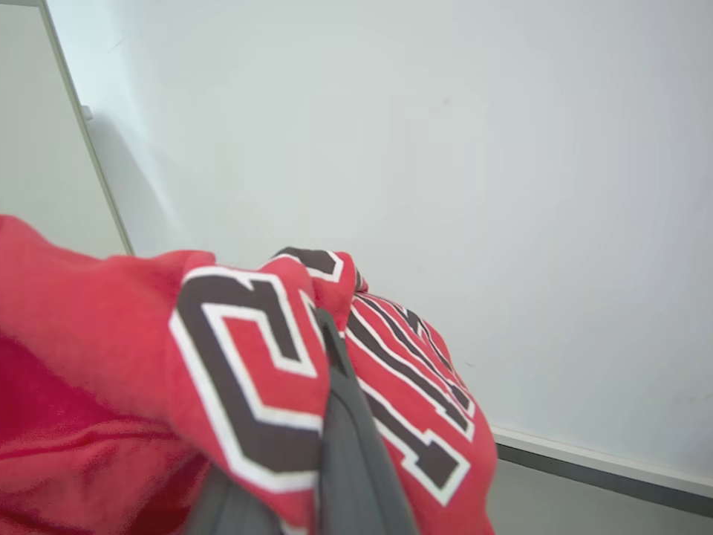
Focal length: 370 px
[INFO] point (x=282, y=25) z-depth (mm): 557
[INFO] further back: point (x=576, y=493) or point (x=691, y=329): point (x=576, y=493)
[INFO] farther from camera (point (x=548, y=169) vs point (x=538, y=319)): point (x=538, y=319)
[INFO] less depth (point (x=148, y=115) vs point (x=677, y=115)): point (x=677, y=115)
